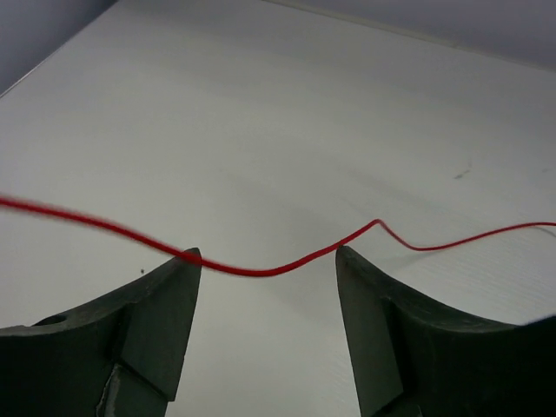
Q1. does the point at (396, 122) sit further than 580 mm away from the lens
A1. nope

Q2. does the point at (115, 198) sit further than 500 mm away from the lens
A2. nope

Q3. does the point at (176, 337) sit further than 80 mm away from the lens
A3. yep

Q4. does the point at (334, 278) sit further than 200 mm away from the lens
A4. yep

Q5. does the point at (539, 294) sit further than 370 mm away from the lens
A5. nope

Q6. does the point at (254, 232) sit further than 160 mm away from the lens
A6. yep

